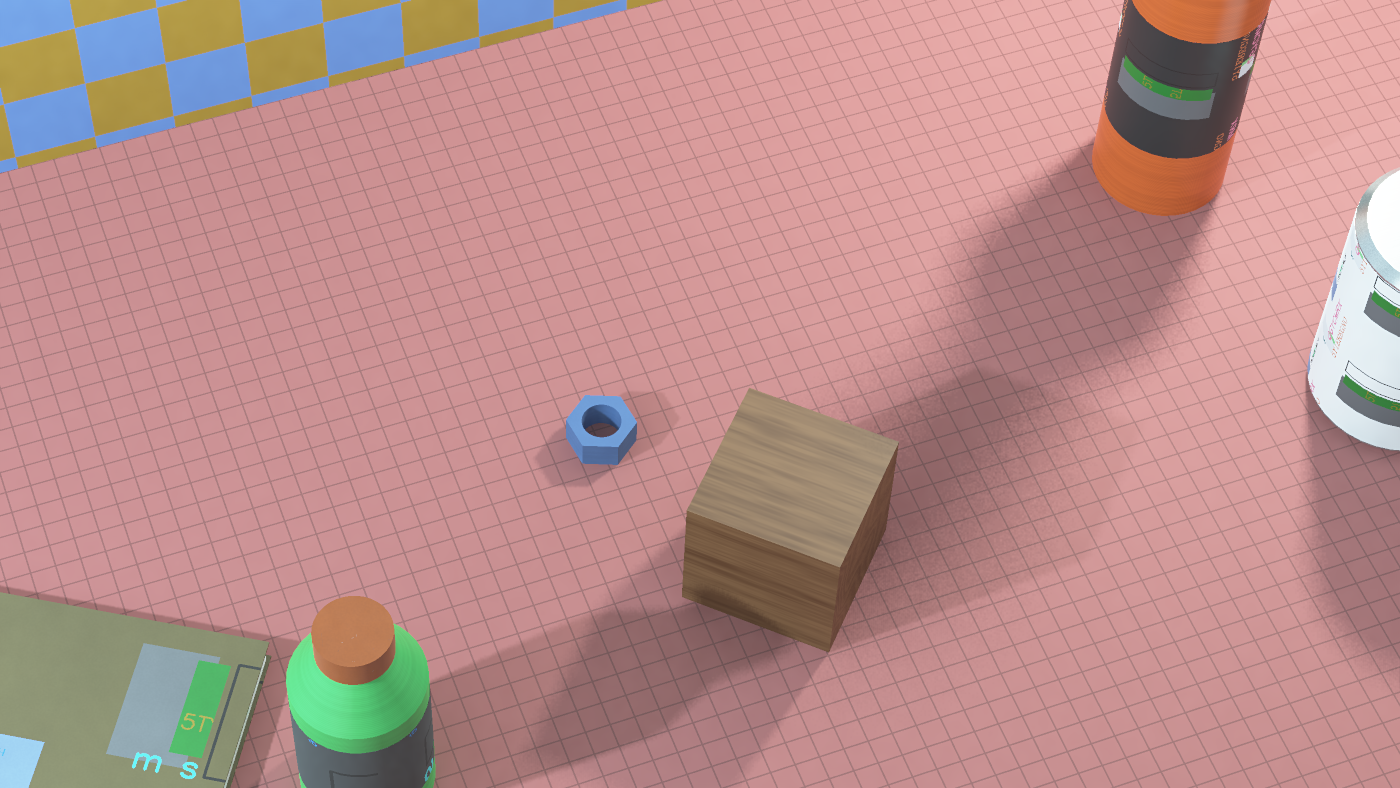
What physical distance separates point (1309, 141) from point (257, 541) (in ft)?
1.671

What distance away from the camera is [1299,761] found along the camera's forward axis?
1.263m

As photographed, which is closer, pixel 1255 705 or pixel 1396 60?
pixel 1255 705

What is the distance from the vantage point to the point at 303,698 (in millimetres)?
1172

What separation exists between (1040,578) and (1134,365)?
118 mm

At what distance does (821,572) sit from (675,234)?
0.223m

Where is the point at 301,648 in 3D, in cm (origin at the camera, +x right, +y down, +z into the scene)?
(-14.8, 9.4, 118.4)

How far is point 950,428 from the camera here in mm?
1349

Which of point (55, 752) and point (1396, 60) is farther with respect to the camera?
point (1396, 60)

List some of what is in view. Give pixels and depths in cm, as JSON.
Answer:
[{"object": "nut", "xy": [596, 414], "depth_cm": 133.9}]

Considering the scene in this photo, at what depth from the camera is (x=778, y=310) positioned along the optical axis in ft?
4.535

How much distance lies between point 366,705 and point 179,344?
25.8cm

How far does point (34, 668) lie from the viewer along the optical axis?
125.4 cm

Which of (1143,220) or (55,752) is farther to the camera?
(1143,220)

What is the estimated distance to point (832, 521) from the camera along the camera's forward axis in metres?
1.244

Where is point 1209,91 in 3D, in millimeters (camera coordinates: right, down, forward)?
(215, -128, 1352)

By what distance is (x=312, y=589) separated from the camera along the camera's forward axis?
1.293 meters

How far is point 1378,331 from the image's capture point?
129.2 cm
